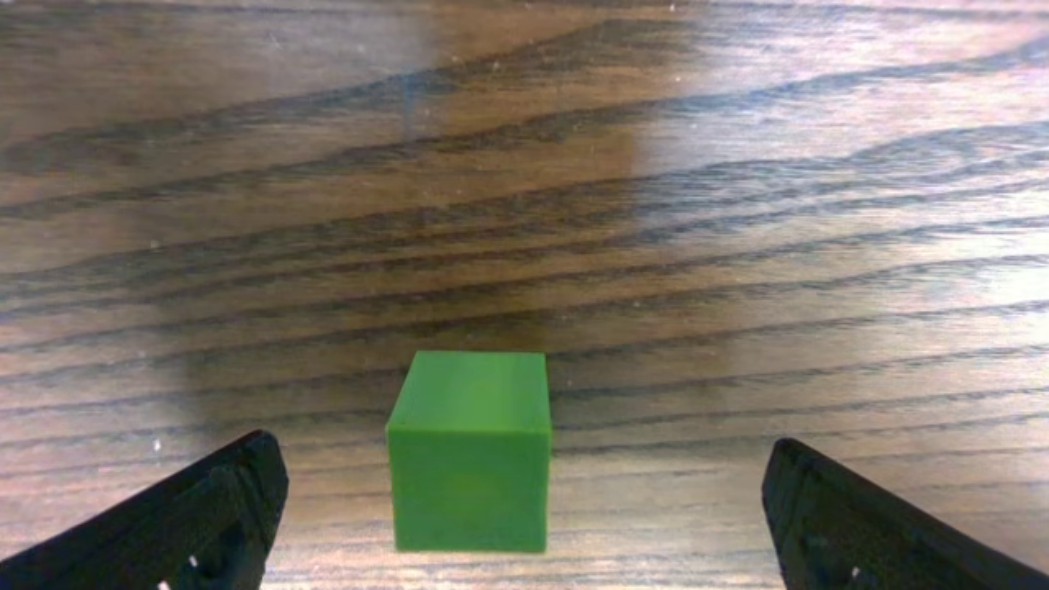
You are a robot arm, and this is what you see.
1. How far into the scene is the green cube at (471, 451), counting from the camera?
8.4 cm.
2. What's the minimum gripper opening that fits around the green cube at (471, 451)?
2.5 cm.
